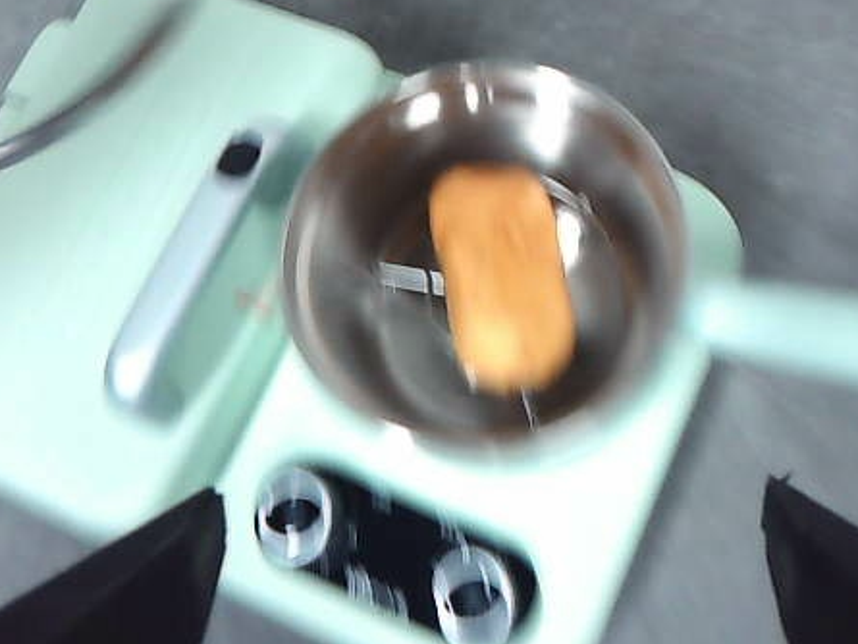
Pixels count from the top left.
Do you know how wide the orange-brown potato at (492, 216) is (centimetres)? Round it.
I'd say 4 cm.

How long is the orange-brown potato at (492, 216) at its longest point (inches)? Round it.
I'd say 3 in.

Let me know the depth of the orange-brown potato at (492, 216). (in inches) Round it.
I'd say 13 in.

